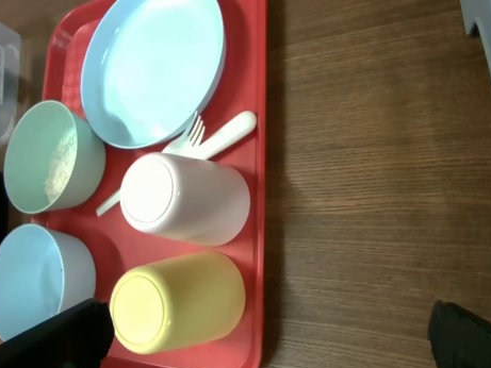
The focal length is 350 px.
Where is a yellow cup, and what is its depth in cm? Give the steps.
Position in the image: (178, 301)
Endpoints: (168, 260), (188, 346)
Size in pixels = √((188 - 168)² + (346 - 260)²) = 88 px
True size ≈ 6.0 cm
Depth = focal length × true size / size in pixels = 350 × 6.0 / 88 = 23.9 cm
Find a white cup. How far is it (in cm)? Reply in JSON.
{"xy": [184, 195], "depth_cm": 23.1}
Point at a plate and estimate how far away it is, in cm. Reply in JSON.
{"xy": [153, 59], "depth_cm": 36.8}
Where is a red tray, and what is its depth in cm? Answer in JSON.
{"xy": [223, 361], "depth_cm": 28.7}
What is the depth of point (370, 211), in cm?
25.9
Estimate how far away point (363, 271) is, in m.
0.255
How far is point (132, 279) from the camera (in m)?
0.228
